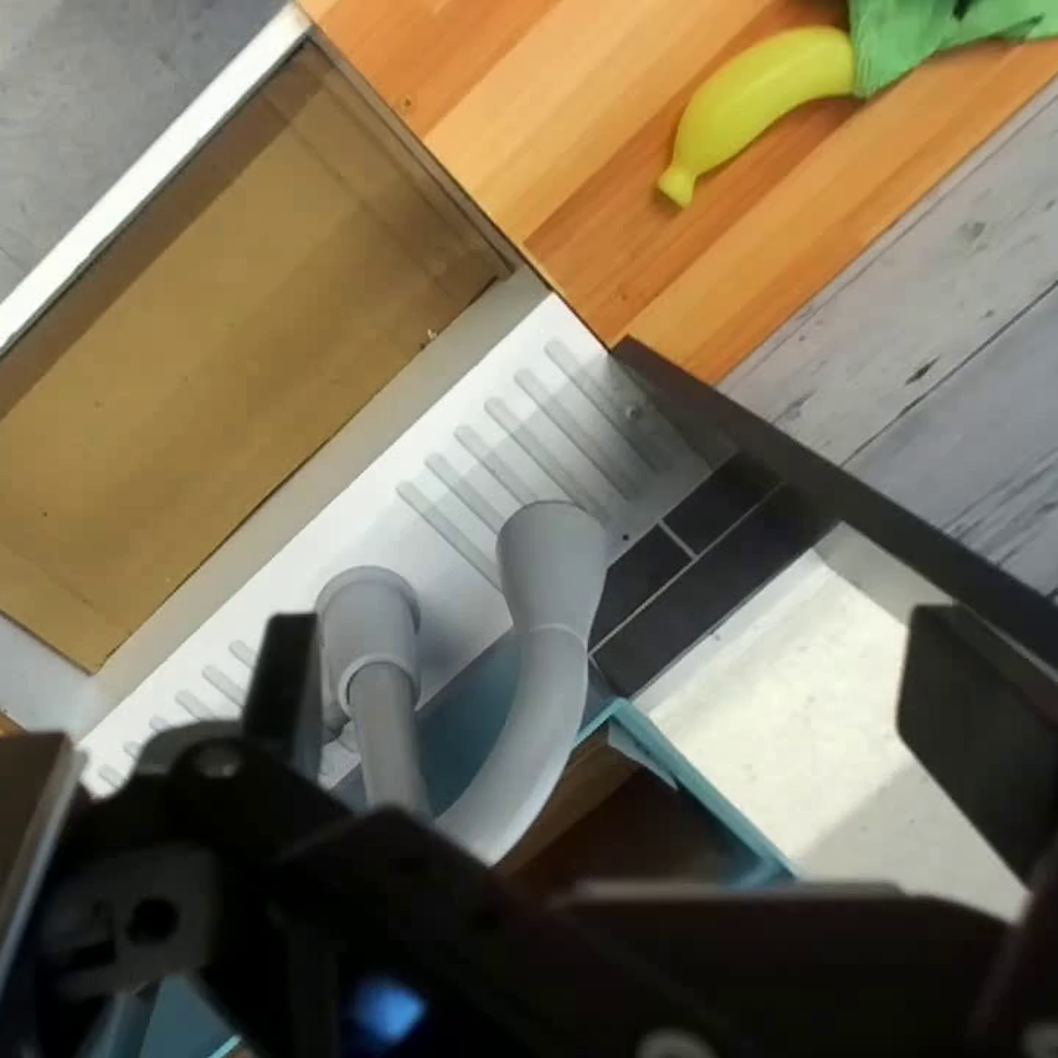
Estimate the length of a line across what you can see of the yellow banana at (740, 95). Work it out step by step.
Actual size ≈ 3.1 cm
Endpoints: (720, 66), (765, 132)
Apparent size = sqrt((765 - 720)^2 + (132 - 66)^2) = 80 px
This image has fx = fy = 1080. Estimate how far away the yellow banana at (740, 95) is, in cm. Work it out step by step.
Distance from the camera = focal length * actual size / apparent size = 1080 * 3.1 / 80 = 41.9 cm
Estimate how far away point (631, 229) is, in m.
0.462
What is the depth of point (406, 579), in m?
0.512
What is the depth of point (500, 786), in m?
0.312
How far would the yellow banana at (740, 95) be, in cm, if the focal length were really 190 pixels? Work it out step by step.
Distance from the camera = focal length * actual size / apparent size = 190 * 3.1 / 80 = 7.4 cm
